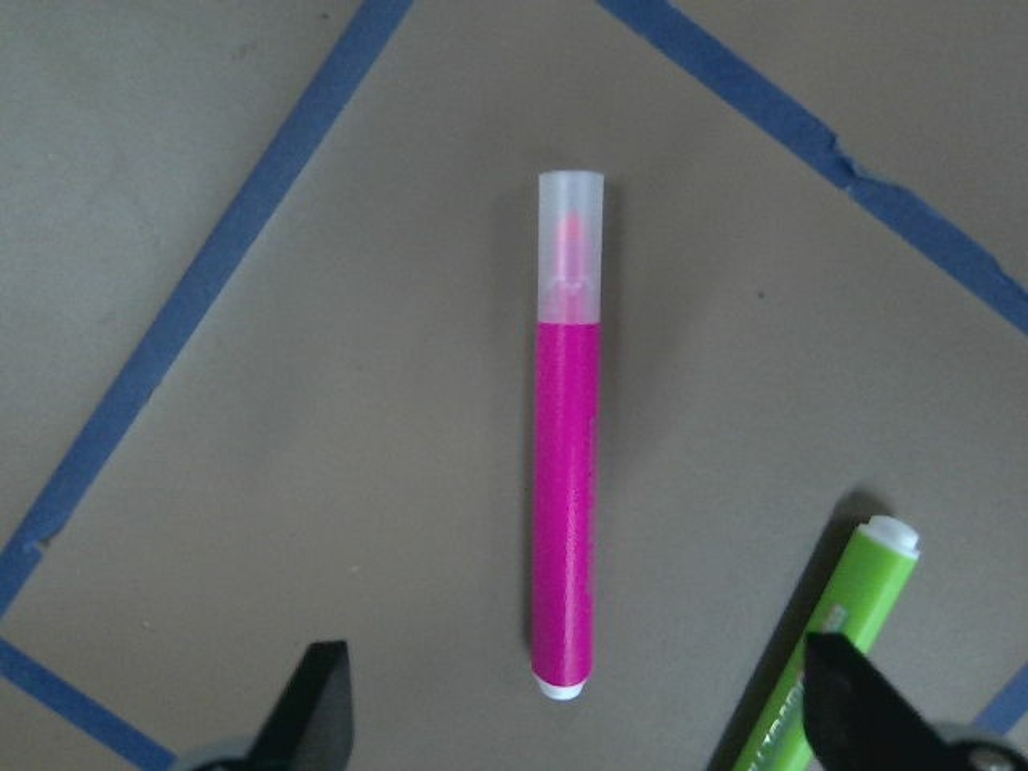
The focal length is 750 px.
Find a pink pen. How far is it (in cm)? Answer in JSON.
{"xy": [562, 500], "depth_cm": 18.6}
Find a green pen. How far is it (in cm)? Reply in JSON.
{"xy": [864, 588], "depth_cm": 18.5}
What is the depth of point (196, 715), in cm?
21.1
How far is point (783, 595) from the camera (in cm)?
19.9
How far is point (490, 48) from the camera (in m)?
0.18
